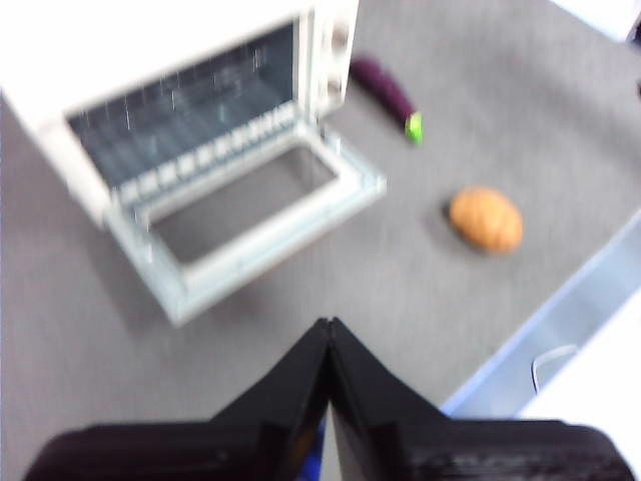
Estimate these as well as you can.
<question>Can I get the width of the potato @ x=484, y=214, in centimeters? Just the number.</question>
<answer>9.7</answer>
